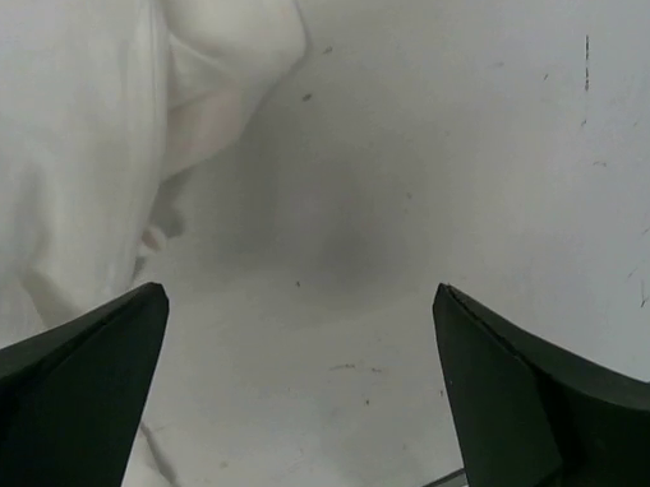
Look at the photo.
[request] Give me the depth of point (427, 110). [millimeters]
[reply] 244 millimeters.
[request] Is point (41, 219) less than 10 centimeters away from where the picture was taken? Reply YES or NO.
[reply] NO
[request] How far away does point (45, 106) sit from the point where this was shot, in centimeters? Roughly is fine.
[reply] Point (45, 106) sits about 20 centimeters away.
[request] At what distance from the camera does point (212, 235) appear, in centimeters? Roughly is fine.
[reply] Approximately 25 centimeters.
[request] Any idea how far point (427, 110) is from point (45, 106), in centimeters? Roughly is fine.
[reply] Around 17 centimeters.
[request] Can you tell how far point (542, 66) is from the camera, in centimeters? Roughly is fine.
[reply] Estimated at 25 centimeters.
